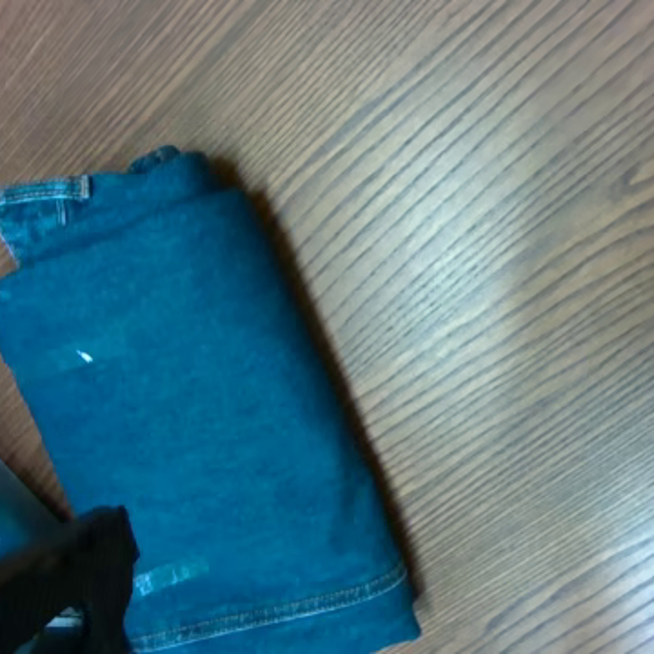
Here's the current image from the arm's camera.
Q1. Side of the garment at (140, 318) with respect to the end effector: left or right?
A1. left

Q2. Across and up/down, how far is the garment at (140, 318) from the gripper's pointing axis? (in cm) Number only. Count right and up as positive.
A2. (-14.2, -5.5)

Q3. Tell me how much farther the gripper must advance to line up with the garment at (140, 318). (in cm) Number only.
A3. 21.1

